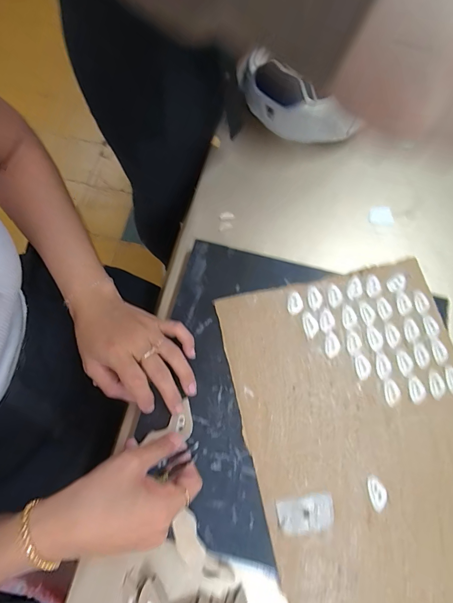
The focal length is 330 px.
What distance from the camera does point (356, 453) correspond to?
32.5cm

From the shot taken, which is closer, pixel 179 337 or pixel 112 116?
pixel 179 337

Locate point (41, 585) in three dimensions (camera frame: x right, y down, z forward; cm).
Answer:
(-33.8, 51.9, 60.6)

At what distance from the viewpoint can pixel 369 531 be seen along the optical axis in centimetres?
30.4

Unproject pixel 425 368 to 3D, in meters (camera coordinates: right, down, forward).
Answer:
(0.210, 0.071, 0.351)

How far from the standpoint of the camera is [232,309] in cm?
36.8

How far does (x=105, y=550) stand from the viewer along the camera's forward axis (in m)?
0.246

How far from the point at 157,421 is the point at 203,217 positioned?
0.250 metres

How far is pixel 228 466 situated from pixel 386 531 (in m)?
0.154

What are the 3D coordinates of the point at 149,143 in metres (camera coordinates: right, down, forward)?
(-0.102, -0.210, 0.440)

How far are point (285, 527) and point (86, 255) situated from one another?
1.093 ft

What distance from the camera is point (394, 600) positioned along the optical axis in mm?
287

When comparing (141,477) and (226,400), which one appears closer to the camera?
(141,477)

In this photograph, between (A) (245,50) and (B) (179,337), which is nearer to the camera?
(A) (245,50)

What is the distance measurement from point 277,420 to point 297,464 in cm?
4.4

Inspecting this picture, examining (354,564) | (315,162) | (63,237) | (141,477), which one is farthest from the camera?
(315,162)

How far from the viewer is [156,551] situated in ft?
1.047

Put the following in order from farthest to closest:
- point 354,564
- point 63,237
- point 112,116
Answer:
point 112,116 → point 63,237 → point 354,564

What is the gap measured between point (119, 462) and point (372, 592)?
246 mm

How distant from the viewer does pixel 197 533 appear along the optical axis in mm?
301

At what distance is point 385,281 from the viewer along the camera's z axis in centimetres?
38.2

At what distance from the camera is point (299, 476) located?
317 mm

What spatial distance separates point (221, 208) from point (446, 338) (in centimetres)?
30.6
